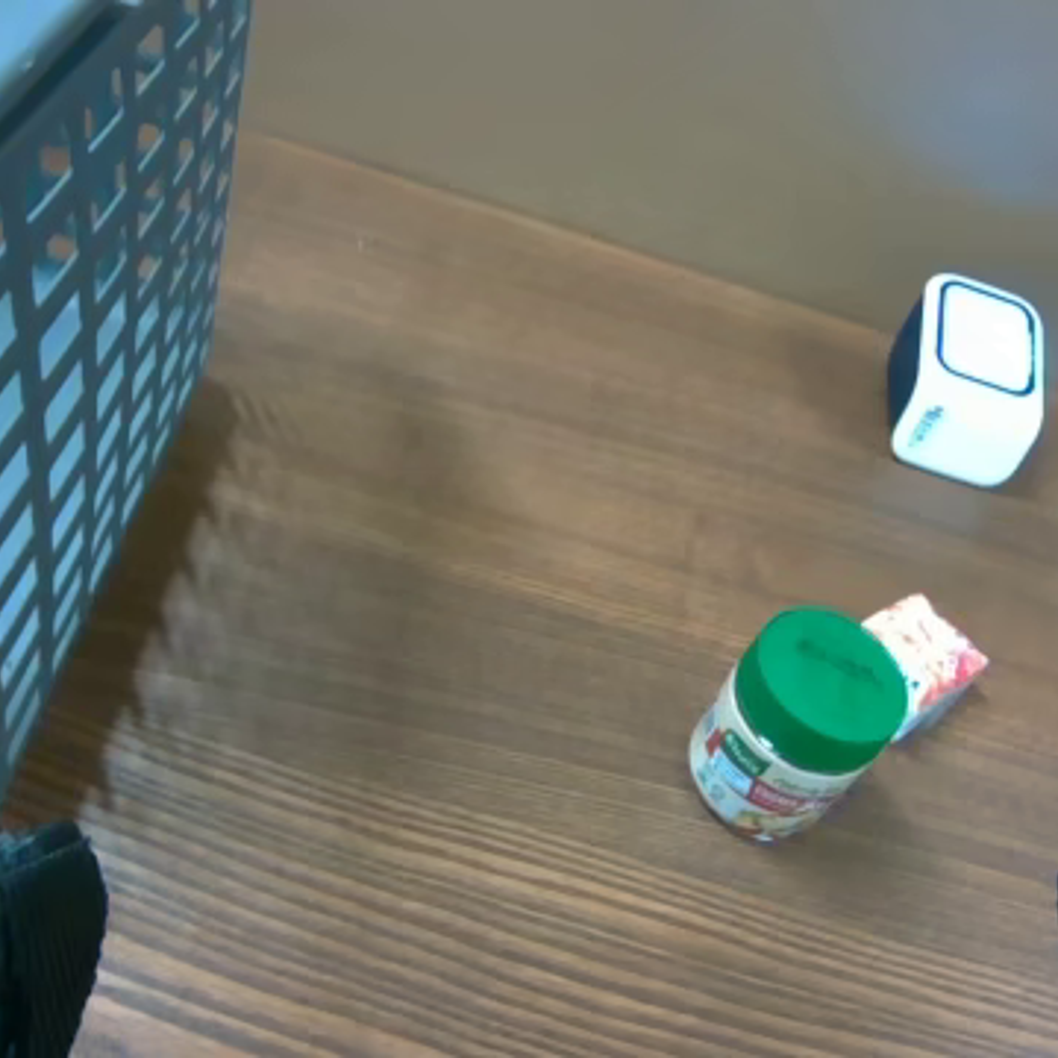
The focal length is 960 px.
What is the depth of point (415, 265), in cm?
65.4
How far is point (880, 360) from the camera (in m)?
0.733
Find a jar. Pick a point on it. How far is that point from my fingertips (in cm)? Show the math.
Where the fingertips would meet: pixel (582, 867), depth ≈ 9.5 cm
Jar: pixel (797, 730), depth ≈ 36.3 cm
Forward = object depth - fingertip depth = 36.3 - 9.5 = 26.8 cm
Right of the fingertips ≈ 7.9 cm
Down from the fingertips ≈ 4.2 cm
Total distance = √(forward² + right² + down²) = √(26.8² + 7.9² + 4.2²) = 28.3 cm
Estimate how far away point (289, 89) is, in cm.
70.7
